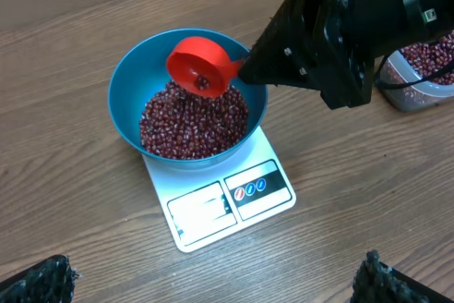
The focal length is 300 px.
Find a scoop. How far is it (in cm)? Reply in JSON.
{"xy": [197, 61], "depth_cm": 27.7}
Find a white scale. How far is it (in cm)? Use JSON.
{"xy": [219, 198], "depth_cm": 35.5}
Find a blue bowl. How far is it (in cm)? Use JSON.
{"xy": [140, 78], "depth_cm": 35.6}
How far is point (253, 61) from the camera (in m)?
0.243
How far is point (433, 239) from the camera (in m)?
0.357
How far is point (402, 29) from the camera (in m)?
0.168
